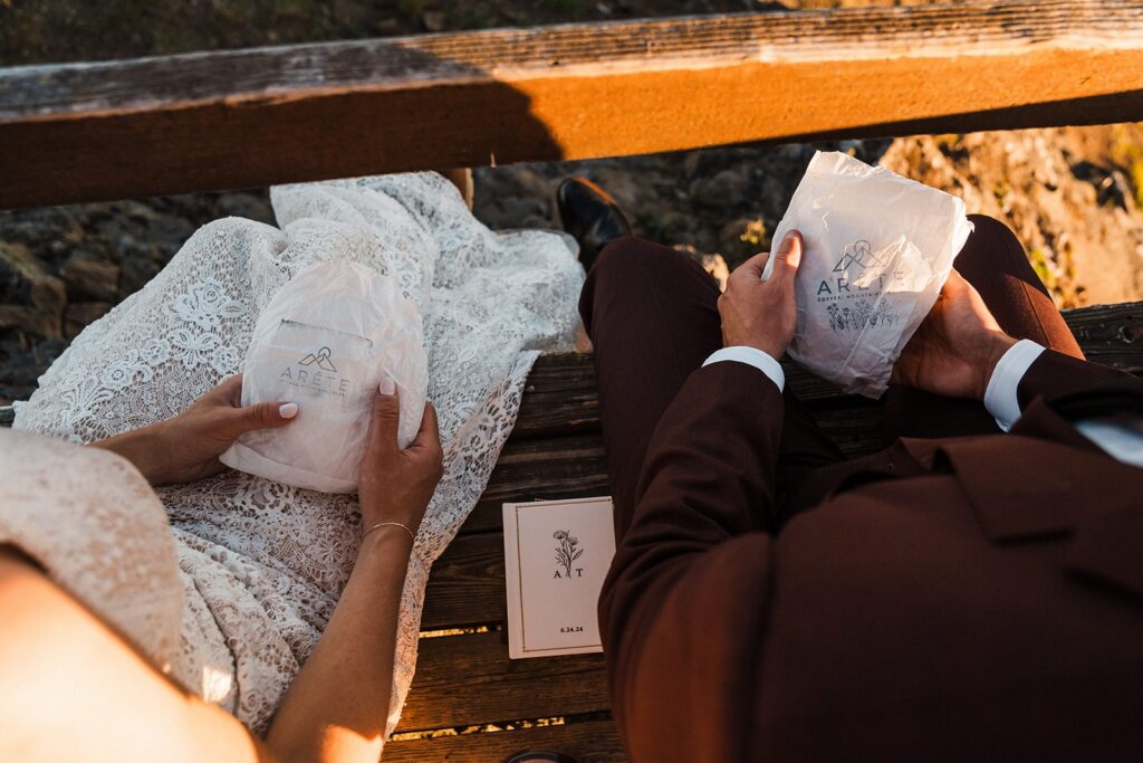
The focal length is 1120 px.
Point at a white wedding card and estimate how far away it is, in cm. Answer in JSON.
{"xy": [556, 574], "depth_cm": 121.8}
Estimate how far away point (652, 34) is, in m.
1.129
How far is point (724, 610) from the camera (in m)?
0.802
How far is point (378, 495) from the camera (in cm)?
110.7
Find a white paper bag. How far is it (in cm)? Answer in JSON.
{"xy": [865, 266], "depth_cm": 110.5}
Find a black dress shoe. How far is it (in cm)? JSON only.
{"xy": [589, 217], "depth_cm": 170.6}
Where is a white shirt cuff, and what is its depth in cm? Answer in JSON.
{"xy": [1009, 382], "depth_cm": 107.4}
